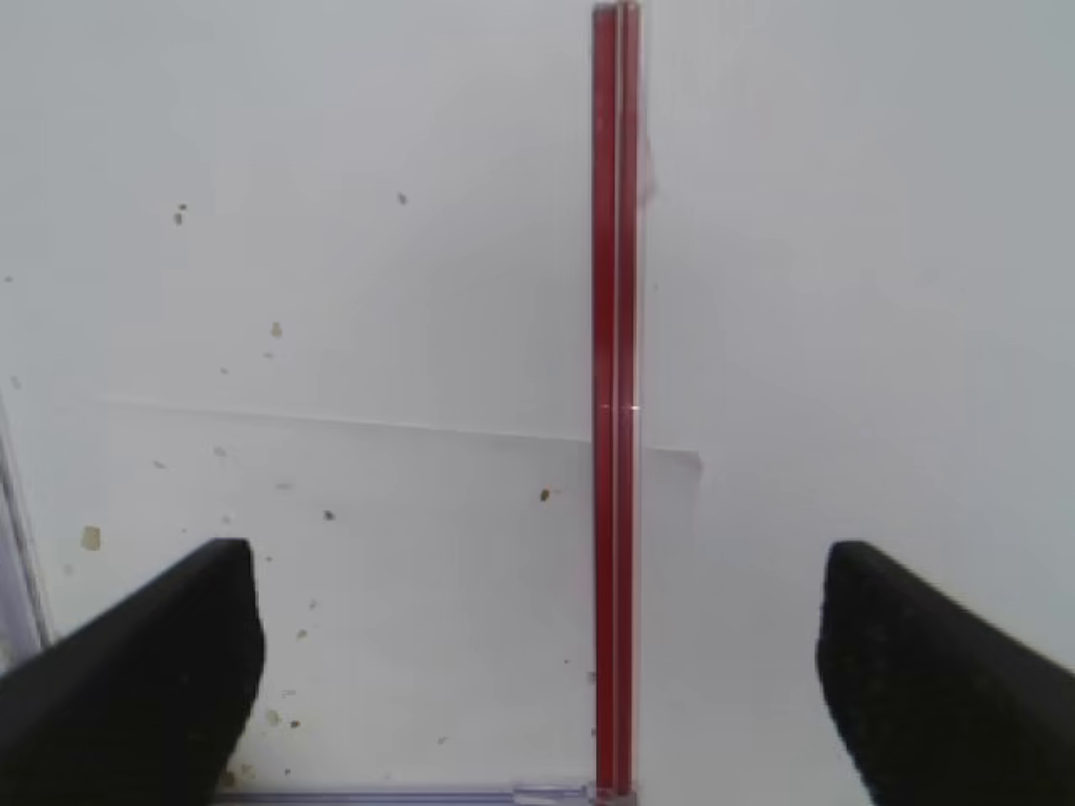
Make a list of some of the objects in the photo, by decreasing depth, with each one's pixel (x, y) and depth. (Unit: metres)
- clear plastic strip: [22, 625]; 0.232 m
- brown crumb: [91, 534]; 0.223 m
- red plastic strip: [603, 193]; 0.194 m
- red plastic strip: [629, 111]; 0.189 m

